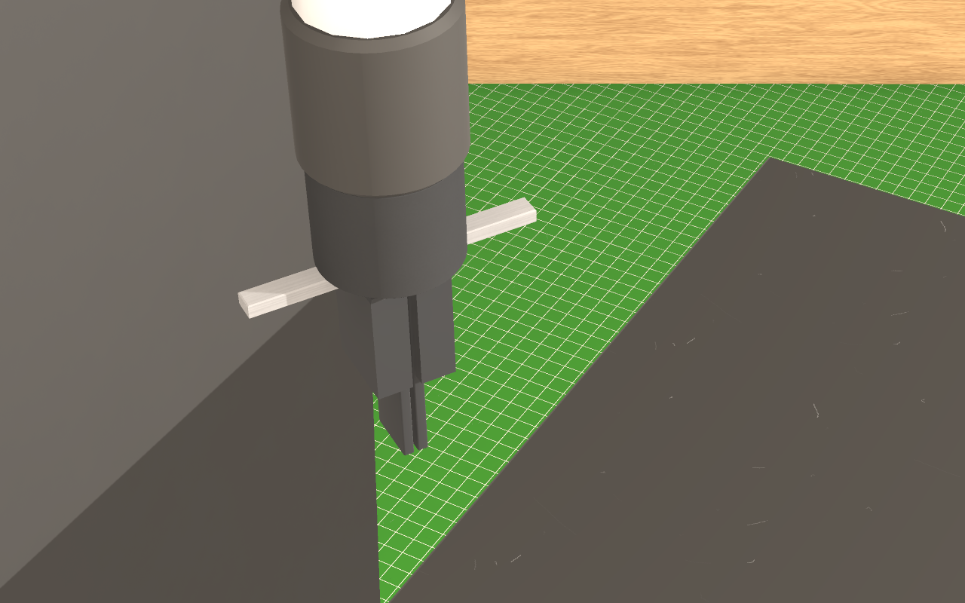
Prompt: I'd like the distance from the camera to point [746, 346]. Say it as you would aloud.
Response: one hundred twelve centimetres

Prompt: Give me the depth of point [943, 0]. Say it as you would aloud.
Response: two hundred ninety centimetres

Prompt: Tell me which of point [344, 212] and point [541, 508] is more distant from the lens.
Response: point [541, 508]

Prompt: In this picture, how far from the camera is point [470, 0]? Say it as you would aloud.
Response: two hundred ninety centimetres

